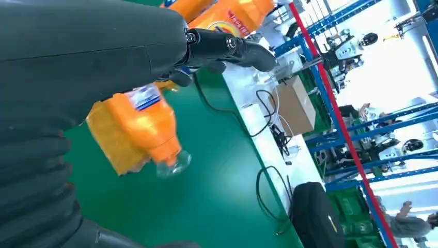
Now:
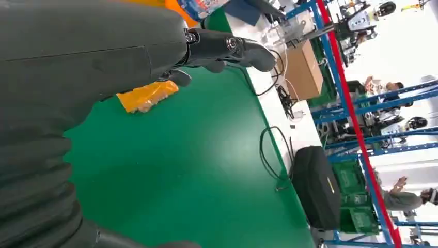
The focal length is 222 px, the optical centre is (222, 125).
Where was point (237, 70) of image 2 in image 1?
[230, 113]
